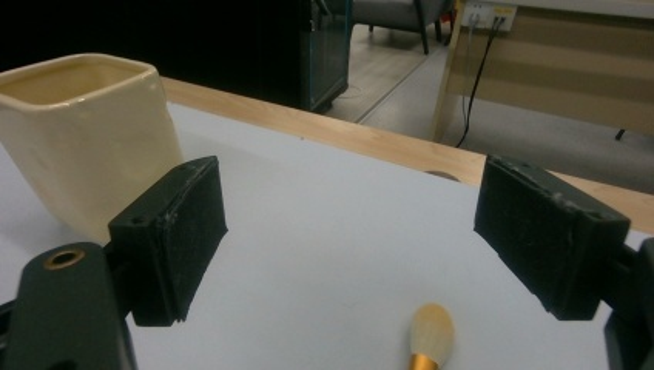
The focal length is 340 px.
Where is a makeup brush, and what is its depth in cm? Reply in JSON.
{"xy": [432, 327], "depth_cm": 18.2}
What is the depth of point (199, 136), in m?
0.381
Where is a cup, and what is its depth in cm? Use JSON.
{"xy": [90, 136], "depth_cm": 19.3}
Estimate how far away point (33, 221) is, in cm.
26.5
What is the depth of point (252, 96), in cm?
144.0
